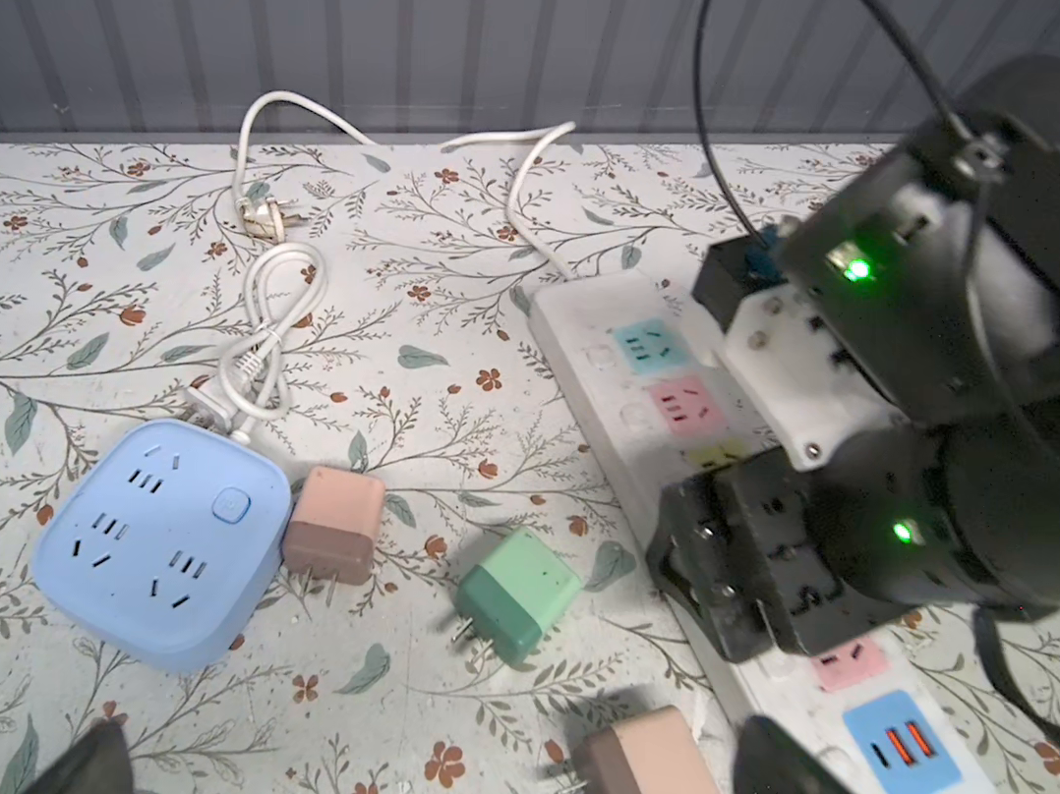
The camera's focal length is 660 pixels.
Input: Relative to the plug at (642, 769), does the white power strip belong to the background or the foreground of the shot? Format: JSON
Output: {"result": "the background"}
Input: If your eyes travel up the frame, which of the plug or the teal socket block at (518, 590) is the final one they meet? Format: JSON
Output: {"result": "the teal socket block"}
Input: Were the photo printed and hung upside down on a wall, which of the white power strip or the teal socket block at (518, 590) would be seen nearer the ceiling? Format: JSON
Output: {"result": "the teal socket block"}
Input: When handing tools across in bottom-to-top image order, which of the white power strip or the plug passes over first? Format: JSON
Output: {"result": "the plug"}
